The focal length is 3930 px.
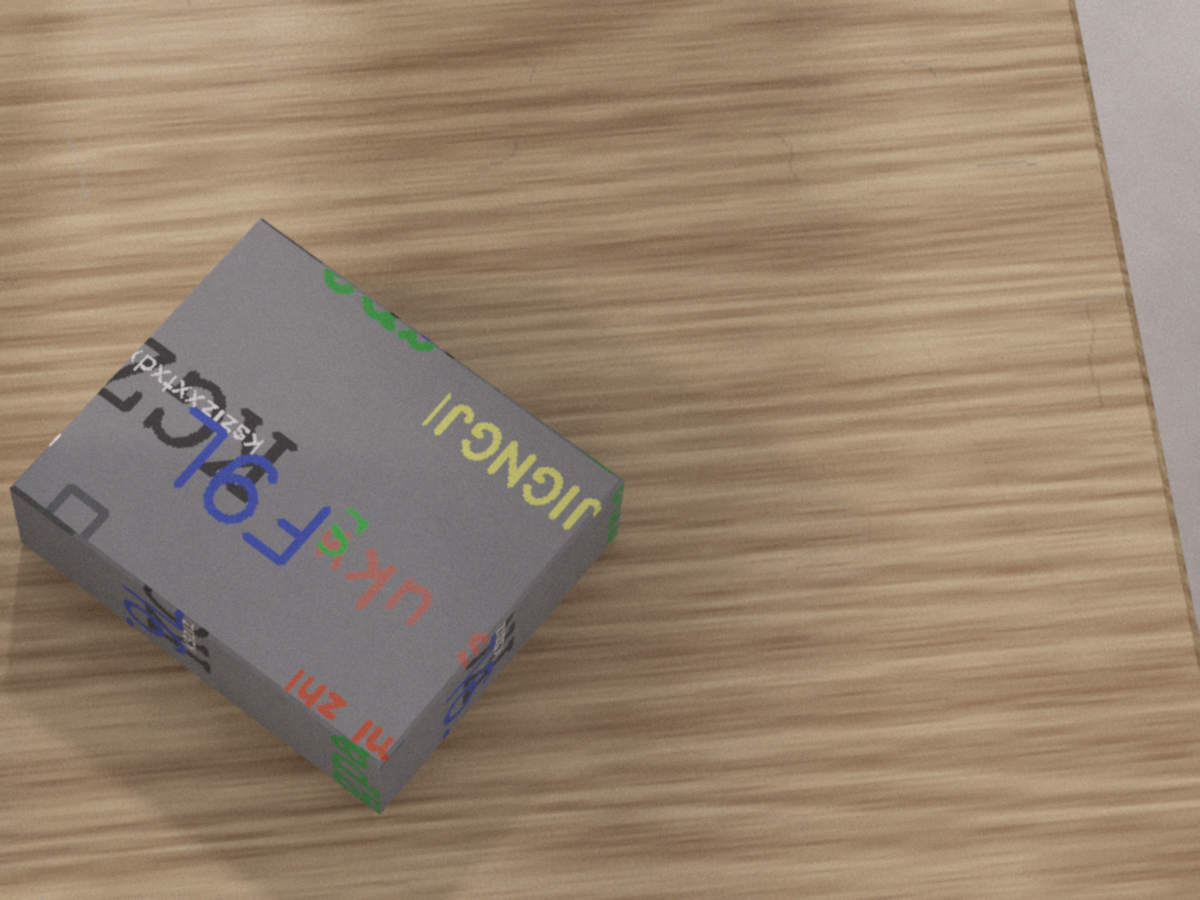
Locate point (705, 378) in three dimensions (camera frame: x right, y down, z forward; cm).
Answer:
(2.1, -1.4, 77.1)

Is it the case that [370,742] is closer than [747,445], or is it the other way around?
[370,742]

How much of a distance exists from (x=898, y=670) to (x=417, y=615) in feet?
0.314

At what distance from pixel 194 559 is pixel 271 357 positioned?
0.043 m

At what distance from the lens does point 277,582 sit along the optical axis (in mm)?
719

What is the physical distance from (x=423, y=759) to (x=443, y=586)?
1.37 inches

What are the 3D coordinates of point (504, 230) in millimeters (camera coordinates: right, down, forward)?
(-19, -44, 782)

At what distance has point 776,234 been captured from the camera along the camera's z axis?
785mm

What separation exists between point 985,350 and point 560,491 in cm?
10.0

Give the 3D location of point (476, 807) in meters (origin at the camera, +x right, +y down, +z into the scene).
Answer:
(-0.023, 0.067, 0.732)

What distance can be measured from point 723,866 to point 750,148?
15.2 cm

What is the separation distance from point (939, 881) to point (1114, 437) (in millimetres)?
99

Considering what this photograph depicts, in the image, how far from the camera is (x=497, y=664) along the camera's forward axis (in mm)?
736

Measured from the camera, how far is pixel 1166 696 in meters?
0.748

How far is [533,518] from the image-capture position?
28.62 inches

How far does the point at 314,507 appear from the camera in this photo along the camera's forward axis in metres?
0.726

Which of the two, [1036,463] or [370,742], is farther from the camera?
[1036,463]

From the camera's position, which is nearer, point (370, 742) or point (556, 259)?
point (370, 742)

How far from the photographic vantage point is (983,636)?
2.465ft

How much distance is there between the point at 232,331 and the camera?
74.0 centimetres

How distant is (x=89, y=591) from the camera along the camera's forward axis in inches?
29.27
